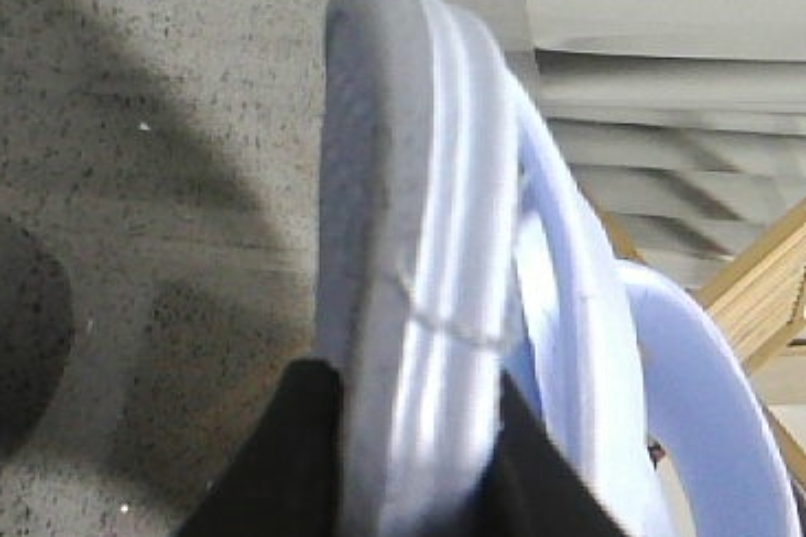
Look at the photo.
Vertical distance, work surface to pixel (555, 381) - 125 millimeters
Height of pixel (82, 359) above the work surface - 0 millimeters
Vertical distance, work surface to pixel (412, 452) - 120 millimeters
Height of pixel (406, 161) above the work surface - 115 millimeters
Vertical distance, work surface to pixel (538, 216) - 121 millimeters
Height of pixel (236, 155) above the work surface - 0 millimeters
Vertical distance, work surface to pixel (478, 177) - 122 millimeters
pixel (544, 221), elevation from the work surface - 122 millimeters
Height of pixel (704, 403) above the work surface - 145 millimeters
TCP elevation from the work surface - 112 millimeters
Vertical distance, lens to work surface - 141 millimeters
